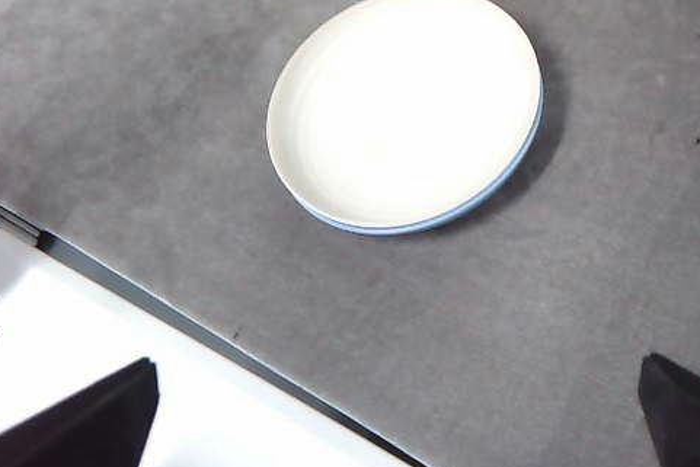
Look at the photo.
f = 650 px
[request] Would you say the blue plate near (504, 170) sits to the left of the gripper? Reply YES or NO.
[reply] NO.
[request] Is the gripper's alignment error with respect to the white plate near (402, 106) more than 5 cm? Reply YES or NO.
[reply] NO.
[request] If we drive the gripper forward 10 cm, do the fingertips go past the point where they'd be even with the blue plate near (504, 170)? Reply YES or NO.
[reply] NO.
